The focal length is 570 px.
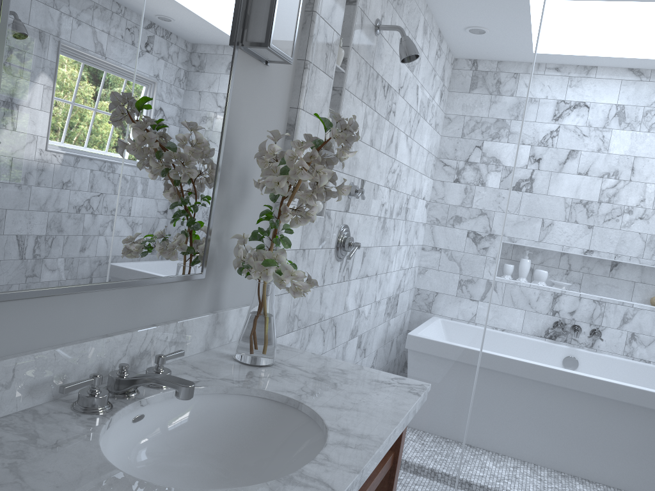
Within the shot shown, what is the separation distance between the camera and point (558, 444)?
4308mm

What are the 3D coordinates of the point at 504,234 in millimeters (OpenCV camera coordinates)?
(1831, -116, 5872)

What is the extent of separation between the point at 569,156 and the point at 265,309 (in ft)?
17.2

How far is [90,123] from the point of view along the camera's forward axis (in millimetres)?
1101

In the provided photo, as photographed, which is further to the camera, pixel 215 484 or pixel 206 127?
pixel 206 127

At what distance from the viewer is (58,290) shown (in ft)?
3.60

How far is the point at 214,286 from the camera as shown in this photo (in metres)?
1.68

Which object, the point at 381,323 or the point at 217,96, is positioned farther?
the point at 381,323

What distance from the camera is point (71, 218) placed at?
3.61 feet

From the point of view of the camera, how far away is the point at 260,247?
1578 millimetres

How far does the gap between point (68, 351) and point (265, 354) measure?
57 cm

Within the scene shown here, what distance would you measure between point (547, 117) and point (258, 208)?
524 centimetres

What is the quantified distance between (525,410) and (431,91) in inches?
142

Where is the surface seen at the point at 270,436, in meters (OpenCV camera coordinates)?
(-0.13, 0.45, 1.34)

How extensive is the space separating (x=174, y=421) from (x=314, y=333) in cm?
336

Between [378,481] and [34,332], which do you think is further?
[378,481]

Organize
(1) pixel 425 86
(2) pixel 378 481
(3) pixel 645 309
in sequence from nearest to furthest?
(2) pixel 378 481 < (3) pixel 645 309 < (1) pixel 425 86

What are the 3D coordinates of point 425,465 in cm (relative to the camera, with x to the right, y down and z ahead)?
(74, 167, 430)

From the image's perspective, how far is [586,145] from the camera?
233 inches

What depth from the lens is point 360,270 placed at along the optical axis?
5.14m

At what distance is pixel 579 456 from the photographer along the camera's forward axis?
4.24 m

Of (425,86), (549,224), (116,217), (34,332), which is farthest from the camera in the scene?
(425,86)

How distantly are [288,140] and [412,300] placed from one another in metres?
4.32
